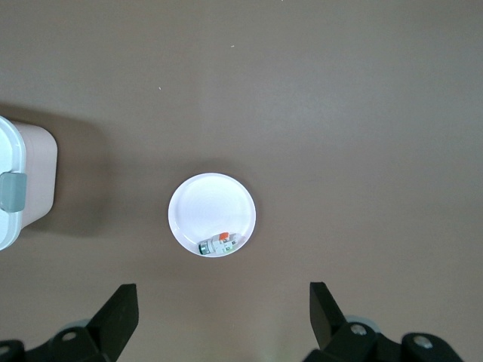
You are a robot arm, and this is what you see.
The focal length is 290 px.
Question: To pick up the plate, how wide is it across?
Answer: 18.3 cm

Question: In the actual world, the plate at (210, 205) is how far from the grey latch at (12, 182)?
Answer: 34.3 cm

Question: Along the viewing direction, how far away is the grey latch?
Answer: 46.0 cm

